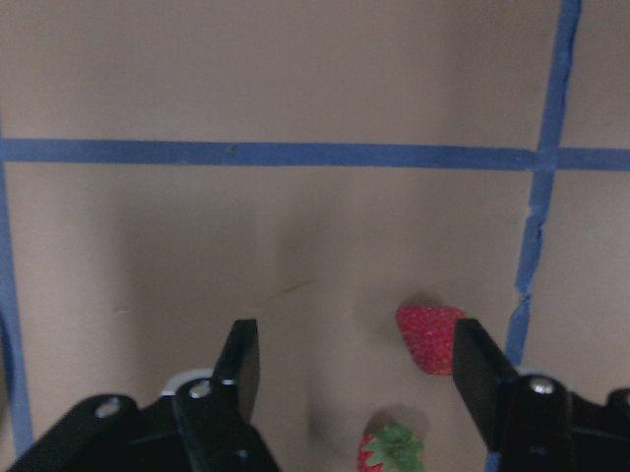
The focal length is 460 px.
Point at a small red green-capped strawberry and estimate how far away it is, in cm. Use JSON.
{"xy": [392, 449], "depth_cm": 21.5}
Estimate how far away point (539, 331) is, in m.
0.223
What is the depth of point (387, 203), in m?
0.204
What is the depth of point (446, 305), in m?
0.217
